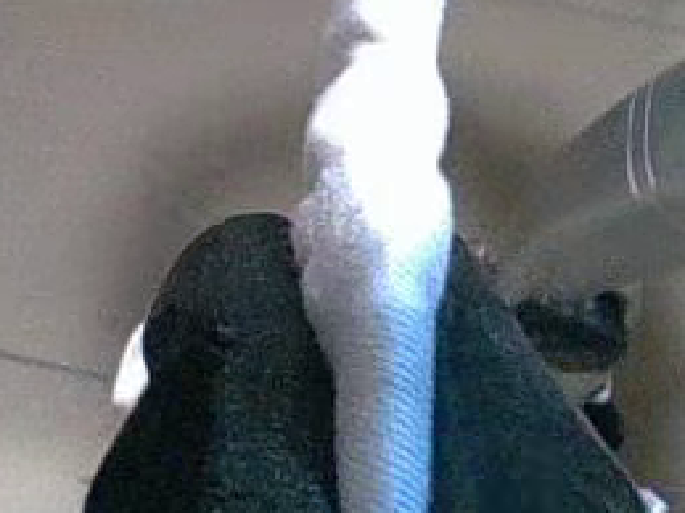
The tight white strip near column 376, row 236 has a depth from the camera of 2.8 inches.
From the lens, point column 9, row 374 is about 39.1 inches away.
In the real scene, point column 421, row 292 and the tight white strip near column 376, row 236 are separated by 0.2 inches, point to point.
The camera sees point column 390, row 464 at a depth of 2.5 inches.
From where the picture was taken, point column 432, row 495 is about 2.5 inches away.
As for point column 609, row 276 and point column 421, row 292, the farther away is point column 609, row 276.
Straight-line distance, point column 609, row 276 to point column 9, row 374: 23.3 inches.
Point column 432, row 107 appears at a camera distance of 3.5 inches.
